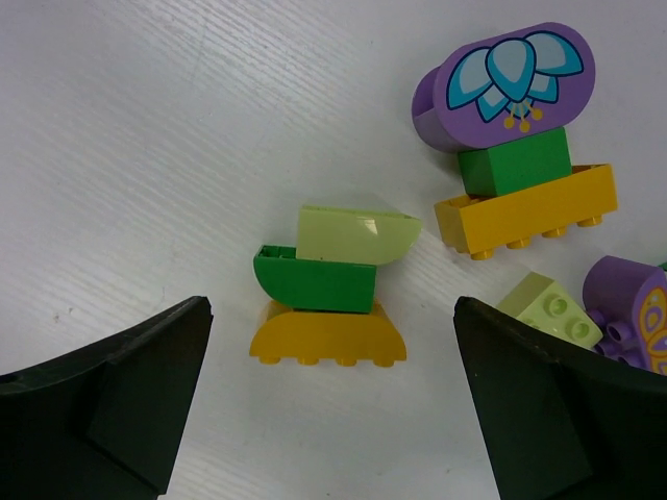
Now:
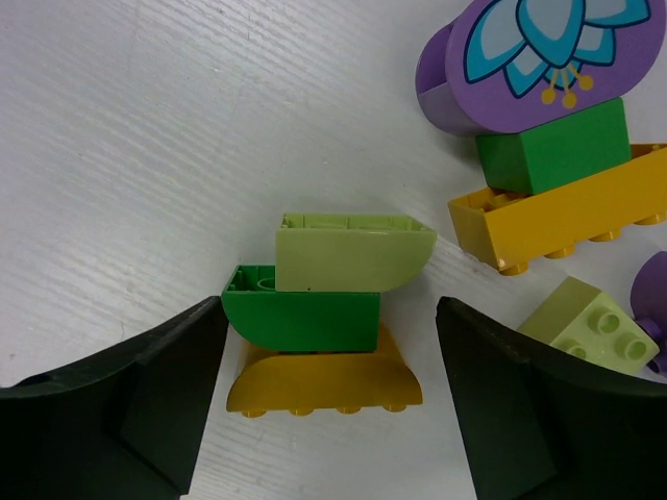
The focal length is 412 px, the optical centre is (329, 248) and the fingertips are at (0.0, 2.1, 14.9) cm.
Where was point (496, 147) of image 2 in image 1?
[473, 163]
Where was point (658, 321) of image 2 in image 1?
[603, 312]
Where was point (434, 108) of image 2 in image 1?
[424, 128]
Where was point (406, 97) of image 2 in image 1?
[404, 119]
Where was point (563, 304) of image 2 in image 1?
[525, 292]
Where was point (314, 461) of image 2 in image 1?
[315, 411]
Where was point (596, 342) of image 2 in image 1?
[550, 322]
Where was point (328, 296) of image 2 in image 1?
[336, 264]
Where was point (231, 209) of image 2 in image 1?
[261, 199]
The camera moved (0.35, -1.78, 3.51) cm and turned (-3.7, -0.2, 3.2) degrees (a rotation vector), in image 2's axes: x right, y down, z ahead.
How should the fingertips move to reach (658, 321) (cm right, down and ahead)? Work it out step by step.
In image 1: (603, 312)
Lens distortion: small
Without the rotation = (603, 312) rotated by (3.7, 0.2, -3.2) degrees = (606, 270)
Shift in x = 606 - 658 = -52 px
Pixels from centre = 606 - 329 = 277 px
Depth = (focal length * move right - pixels from centre * move ahead) / shift = (412 * 0.35 - 277 * 3.51) / (-52) = (144.2 - 972.27) / (-52) = -828.07 / (-52) = 15.9 cm
Right of the camera ~ 12.9 cm
Down from the camera ~ 2.9 cm
From the fingertips = (right, down, depth) - fingertips = (12.9, 2.9, 15.9) - (0.0, 2.1, 14.9) = (12.9, 0.8, 1.0) cm
Is that point where the fingertips would close? no
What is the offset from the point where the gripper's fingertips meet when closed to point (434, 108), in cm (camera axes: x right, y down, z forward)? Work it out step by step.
In image 1: (424, 128)
Lens distortion: small
Without the rotation = (424, 128) rotated by (3.7, 0.2, -3.2) degrees = (420, 93)
Shift in y = 93 - 108 = -15 px
Pixels from centre = 93 - 248 = -155 px
Depth = (focal length * move down - pixels from centre * move ahead) / shift = (412 * (-1.78) - (-155) * 3.51) / (-15) = (-733.36 - (-544.05)) / (-15) = -189.31 / (-15) = 12.6 cm
Right of the camera = (x - centre x) * depth / focal length = (434 - 329) * 12.6 / 412 = 3.2 cm
Down from the camera = (y - centre y) * depth / focal length = (108 - 248) * 12.6 / 412 = -4.3 cm
From the fingertips = (right, down, depth) - fingertips = (3.2, -4.3, 12.6) - (0.0, 2.1, 14.9) = (3.2, -6.4, -2.3) cm
Is that point where the fingertips would close? no
